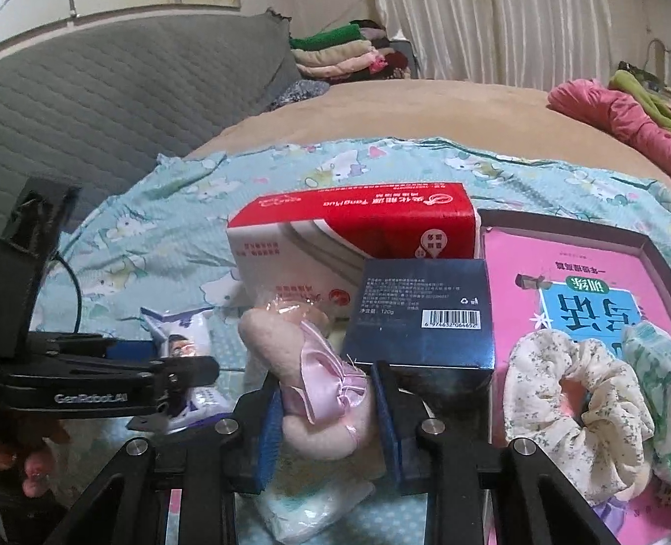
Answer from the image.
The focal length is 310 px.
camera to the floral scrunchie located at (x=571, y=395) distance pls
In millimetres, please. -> 118 mm
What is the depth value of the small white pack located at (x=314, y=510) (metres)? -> 0.106 m
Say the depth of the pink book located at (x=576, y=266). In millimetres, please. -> 224 mm
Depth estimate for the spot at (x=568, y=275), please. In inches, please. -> 8.6 in
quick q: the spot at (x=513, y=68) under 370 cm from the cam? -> yes
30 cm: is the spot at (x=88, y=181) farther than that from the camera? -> yes
